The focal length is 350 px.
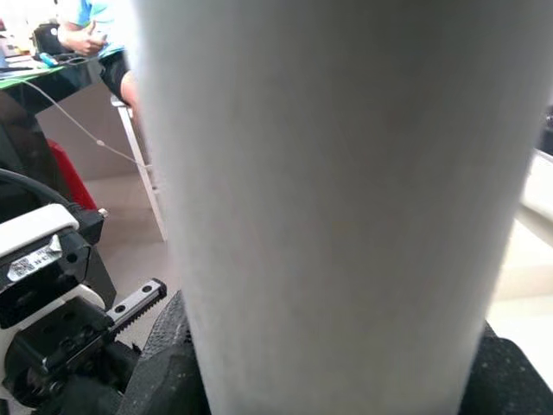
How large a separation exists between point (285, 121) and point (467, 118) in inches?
0.88

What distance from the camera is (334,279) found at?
0.166 ft

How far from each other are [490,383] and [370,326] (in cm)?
2.6

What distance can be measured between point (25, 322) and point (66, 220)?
0.057m

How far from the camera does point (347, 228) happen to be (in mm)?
48

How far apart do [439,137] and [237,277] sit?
3.4 centimetres

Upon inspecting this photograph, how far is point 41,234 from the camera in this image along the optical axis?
6.08 inches

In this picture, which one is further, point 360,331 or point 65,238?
point 65,238

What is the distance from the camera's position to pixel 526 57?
0.136 ft

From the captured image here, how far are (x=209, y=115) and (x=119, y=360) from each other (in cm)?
18.0

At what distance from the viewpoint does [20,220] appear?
158mm

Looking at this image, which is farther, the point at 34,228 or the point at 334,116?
the point at 34,228

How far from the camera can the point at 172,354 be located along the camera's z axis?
6.3cm

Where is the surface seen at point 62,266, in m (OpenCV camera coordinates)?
(-0.099, 0.028, 0.160)

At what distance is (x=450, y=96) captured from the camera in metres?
0.042

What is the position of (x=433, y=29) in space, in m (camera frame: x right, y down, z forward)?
(0.018, -0.020, 0.039)

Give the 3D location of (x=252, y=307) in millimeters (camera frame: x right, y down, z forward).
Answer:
(-4, 16, 55)

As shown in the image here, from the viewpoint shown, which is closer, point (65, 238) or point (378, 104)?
point (378, 104)

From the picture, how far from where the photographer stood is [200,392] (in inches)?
2.44

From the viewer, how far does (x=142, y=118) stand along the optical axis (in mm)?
52
